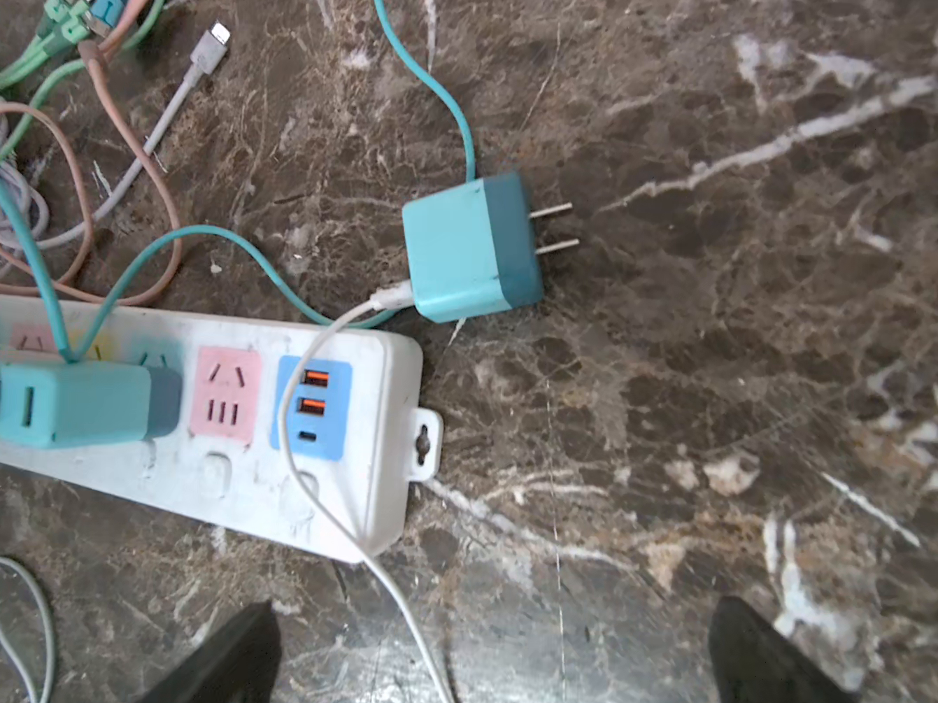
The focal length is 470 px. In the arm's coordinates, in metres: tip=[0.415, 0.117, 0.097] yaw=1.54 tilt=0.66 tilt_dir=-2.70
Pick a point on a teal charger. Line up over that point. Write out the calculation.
Teal charger: pixel (469, 225)
Where the gripper would land: (564, 526)
Offset right in the image ~ -0.025 m
Offset up in the image ~ 0.099 m
Image right, in the arm's axes = (cos(yaw), sin(yaw)) = (cos(1.54), sin(1.54)) = (0.031, 1.000)
Image up, in the arm's axes = (-sin(yaw), cos(yaw)) = (-1.000, 0.031)
Move = offset right * image right + offset up * image up = -0.025 * (0.031, 1.000) + 0.099 * (-1.000, 0.031) = (-0.100, -0.022) m
New position = tip + move = (0.415, 0.117) + (-0.100, -0.022) = (0.315, 0.095) m
Length of the move = sqrt((-0.100)**2 + (-0.022)**2) = 0.102 m
Lined up before moving (within 0.02 m)? 0.102 >= 0.02, so no
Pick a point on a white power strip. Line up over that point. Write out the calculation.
White power strip: pixel (366, 441)
Where the gripper would land: (564, 526)
Offset right in the image ~ -0.065 m
Offset up in the image ~ 0.030 m
Image right, in the arm's axes = (cos(yaw), sin(yaw)) = (cos(1.54), sin(1.54)) = (0.031, 1.000)
Image up, in the arm's axes = (-sin(yaw), cos(yaw)) = (-1.000, 0.031)
Move = offset right * image right + offset up * image up = -0.065 * (0.031, 1.000) + 0.030 * (-1.000, 0.031) = (-0.032, -0.064) m
New position = tip + move = (0.415, 0.117) + (-0.032, -0.064) = (0.383, 0.053) m
Length of the move = sqrt((-0.032)**2 + (-0.064)**2) = 0.072 m
Lined up before moving (within 0.02 m)? 0.072 >= 0.02, so no
